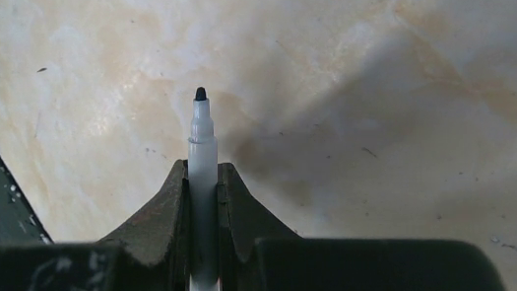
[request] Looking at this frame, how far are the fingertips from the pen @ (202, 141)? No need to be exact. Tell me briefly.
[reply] 4 cm away.
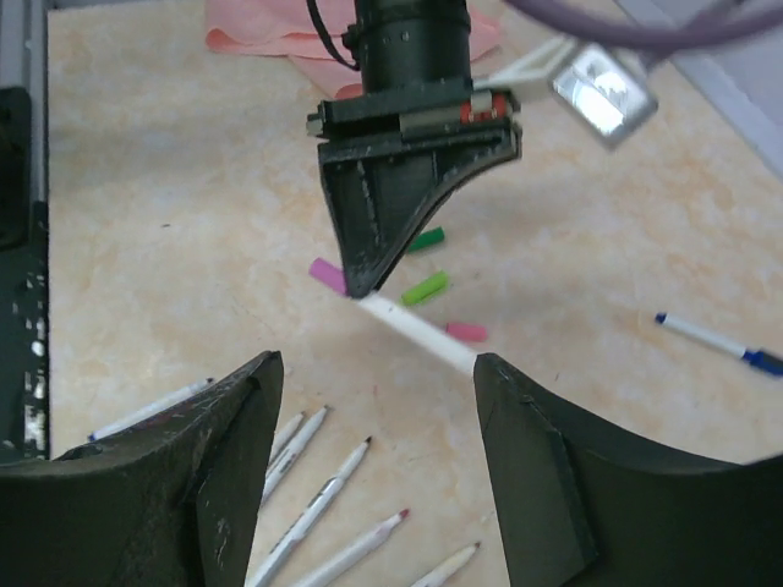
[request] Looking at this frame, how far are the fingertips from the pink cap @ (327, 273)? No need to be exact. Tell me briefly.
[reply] 15 cm away.
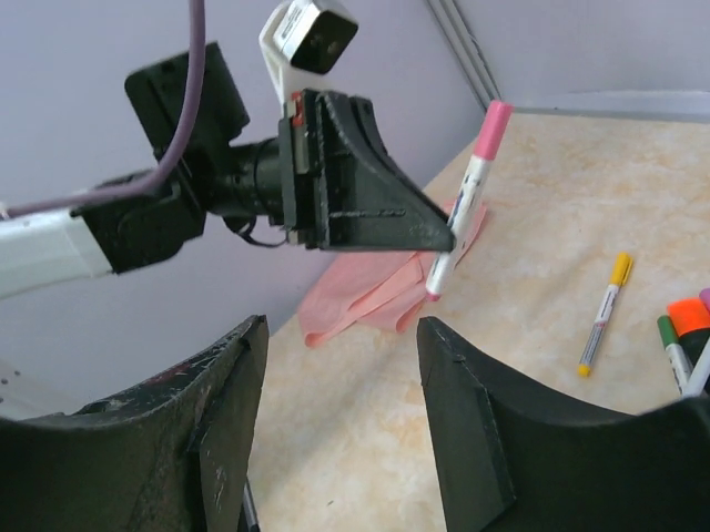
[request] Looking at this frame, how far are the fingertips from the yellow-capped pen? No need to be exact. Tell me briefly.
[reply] 36 cm away.
